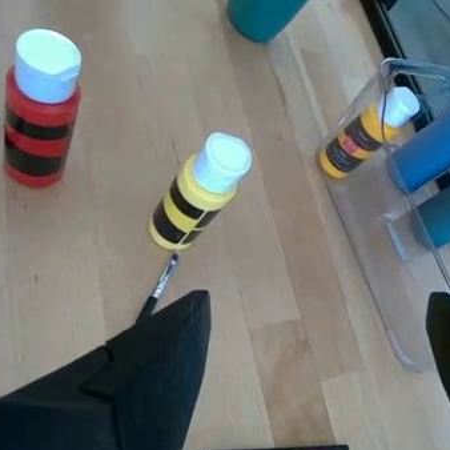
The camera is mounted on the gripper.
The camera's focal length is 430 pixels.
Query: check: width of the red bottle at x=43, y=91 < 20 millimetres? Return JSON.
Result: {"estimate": false}
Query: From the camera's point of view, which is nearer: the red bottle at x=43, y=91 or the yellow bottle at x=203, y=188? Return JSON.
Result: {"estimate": "red bottle"}
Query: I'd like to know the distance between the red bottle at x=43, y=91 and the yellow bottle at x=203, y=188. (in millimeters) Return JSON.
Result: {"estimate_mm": 89}
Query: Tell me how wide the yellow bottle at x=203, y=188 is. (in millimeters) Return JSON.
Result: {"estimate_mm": 31}
